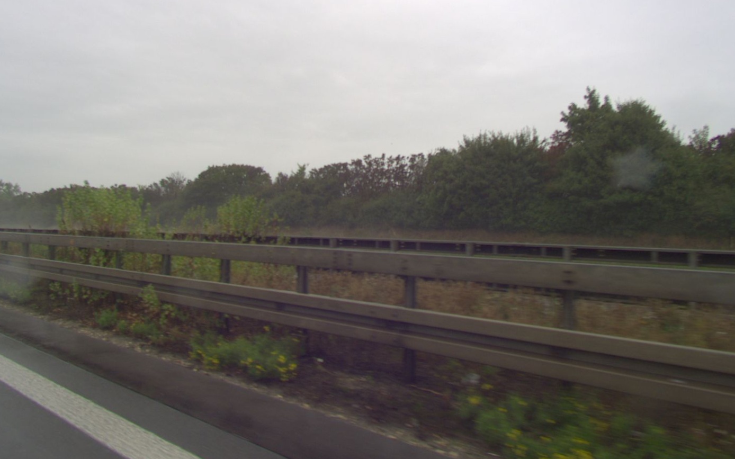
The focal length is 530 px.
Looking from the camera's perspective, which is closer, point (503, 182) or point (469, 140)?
point (503, 182)

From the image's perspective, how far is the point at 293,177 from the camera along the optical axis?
45701 millimetres

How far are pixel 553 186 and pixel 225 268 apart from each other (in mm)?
23438

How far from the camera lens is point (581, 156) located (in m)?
26.8

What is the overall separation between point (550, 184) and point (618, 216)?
393 cm

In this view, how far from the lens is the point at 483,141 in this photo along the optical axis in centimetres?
3264

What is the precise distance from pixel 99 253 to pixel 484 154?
25.7 m

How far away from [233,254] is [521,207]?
21913 millimetres

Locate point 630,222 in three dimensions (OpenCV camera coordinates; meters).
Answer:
(12.52, -0.38, 25.91)

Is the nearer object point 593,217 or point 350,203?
point 593,217

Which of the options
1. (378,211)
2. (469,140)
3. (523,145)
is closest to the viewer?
(523,145)

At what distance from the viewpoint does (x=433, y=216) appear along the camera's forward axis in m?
32.8

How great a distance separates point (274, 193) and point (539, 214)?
2411 centimetres

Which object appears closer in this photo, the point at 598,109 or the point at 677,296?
the point at 677,296

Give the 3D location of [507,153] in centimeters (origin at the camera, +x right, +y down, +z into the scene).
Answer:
(765, -410, 2939)

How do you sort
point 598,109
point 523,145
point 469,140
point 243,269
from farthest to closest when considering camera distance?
1. point 469,140
2. point 523,145
3. point 598,109
4. point 243,269

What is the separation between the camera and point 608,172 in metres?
25.8

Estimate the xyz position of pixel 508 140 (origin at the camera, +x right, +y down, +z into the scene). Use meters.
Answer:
(8.01, -4.99, 30.39)

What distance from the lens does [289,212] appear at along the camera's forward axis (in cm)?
4100

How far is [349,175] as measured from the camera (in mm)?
41107

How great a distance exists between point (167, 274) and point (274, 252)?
2.17 meters

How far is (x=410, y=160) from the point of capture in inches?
1534

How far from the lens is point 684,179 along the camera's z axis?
82.6 ft
